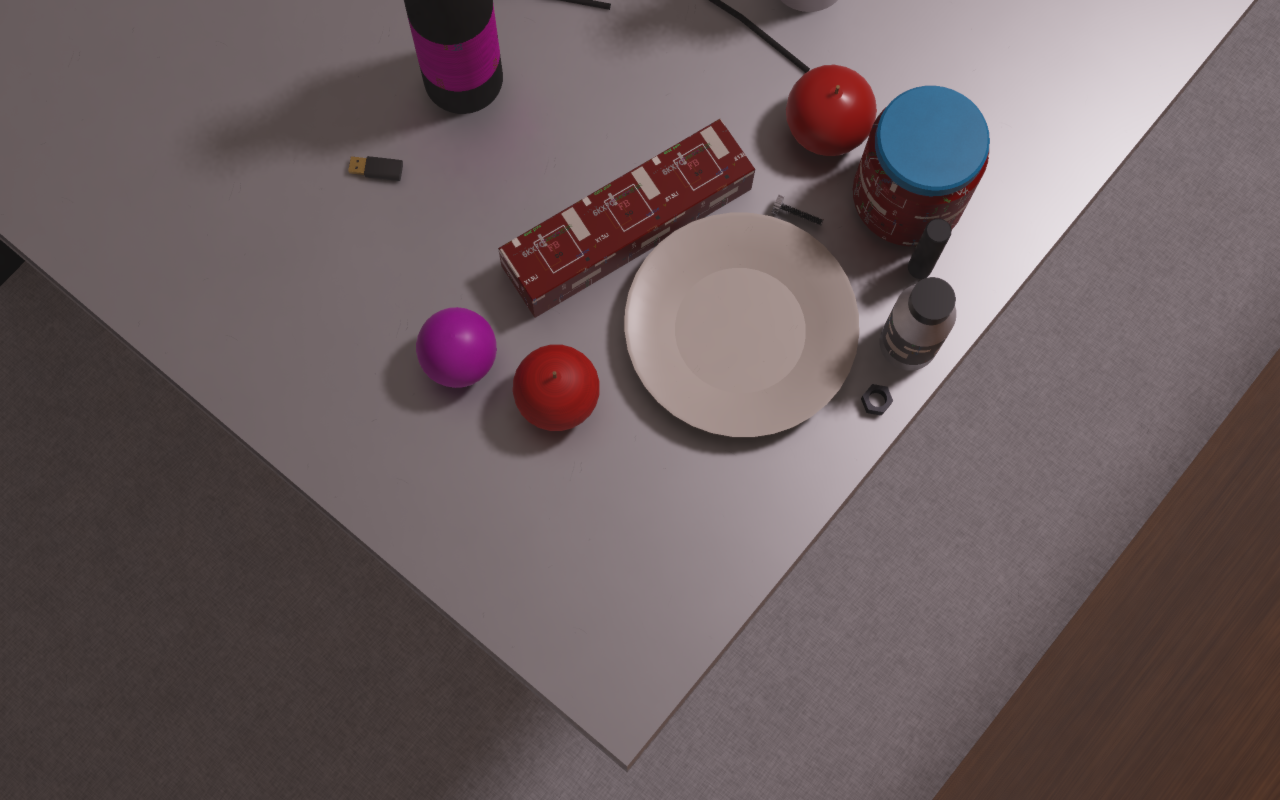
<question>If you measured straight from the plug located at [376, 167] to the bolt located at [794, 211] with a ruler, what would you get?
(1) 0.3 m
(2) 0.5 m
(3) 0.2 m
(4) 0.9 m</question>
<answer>1</answer>
